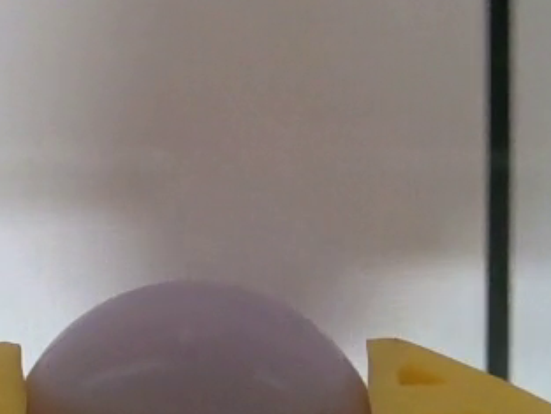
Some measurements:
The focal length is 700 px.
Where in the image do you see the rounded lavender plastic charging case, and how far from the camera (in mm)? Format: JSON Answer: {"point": [198, 377], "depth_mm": 84}
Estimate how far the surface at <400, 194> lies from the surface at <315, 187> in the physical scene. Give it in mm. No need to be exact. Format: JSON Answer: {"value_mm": 14}
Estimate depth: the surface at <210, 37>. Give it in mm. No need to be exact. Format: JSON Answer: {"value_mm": 115}
